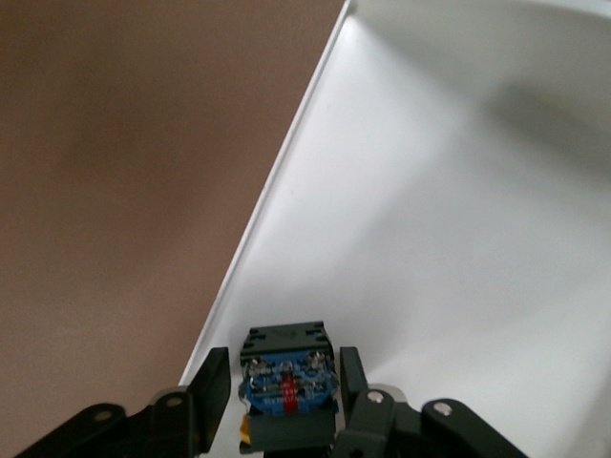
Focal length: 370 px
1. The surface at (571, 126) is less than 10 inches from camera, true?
yep
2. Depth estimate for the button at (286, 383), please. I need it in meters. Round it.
0.14 meters
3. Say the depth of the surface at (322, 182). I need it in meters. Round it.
0.15 meters
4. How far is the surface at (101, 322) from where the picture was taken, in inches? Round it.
12 inches
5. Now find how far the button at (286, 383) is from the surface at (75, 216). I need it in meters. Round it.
0.25 meters
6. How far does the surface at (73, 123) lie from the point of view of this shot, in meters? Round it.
0.29 meters
